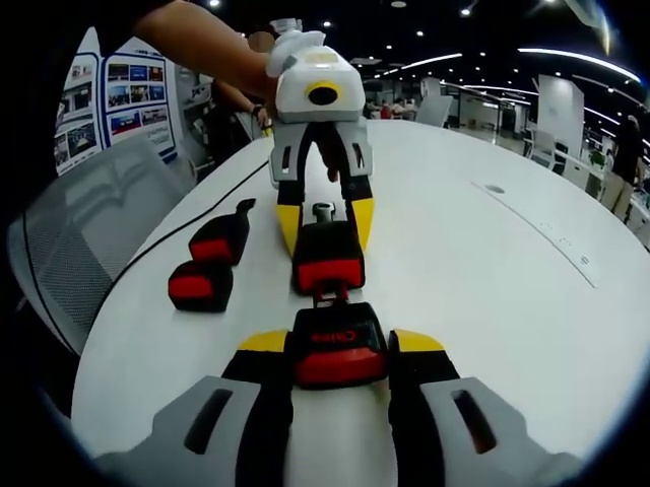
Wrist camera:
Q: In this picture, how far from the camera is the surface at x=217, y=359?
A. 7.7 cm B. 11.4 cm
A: B. 11.4 cm
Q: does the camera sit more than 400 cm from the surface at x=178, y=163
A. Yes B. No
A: B. No
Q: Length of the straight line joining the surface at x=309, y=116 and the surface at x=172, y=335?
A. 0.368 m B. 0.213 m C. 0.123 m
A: B. 0.213 m
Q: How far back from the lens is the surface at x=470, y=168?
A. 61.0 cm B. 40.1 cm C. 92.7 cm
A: B. 40.1 cm
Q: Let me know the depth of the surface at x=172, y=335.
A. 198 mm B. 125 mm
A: B. 125 mm
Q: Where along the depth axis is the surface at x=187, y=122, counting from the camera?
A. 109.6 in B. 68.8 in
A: B. 68.8 in
